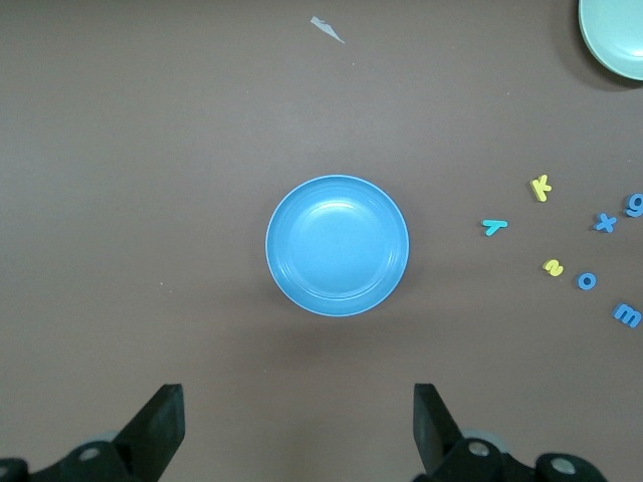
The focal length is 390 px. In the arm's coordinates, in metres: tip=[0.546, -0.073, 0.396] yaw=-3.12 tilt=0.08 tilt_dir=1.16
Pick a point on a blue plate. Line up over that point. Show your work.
Blue plate: pixel (338, 235)
Going straight down, the gripper lands at: (326, 245)
Error right in the picture ≈ 0.016 m
Error up in the picture ≈ 0.014 m
Picture right, in the arm's axes = (cos(yaw), sin(yaw)) = (cos(-3.12), sin(-3.12)) = (-1.000, -0.022)
Picture up, in the arm's axes = (-sin(yaw), cos(yaw)) = (0.022, -1.000)
Move = error right × picture right + error up × picture up = 0.016 × (-1.000, -0.022) + 0.014 × (0.022, -1.000) = (-0.016, -0.014) m
New position = tip + move = (0.546, -0.073) + (-0.016, -0.014) = (0.530, -0.087) m
Distance to move = √((-0.016)² + (-0.014)²) = 0.021 m
Lined up before moving (within 0.02 m)? 0.021 ≥ 0.02, so no
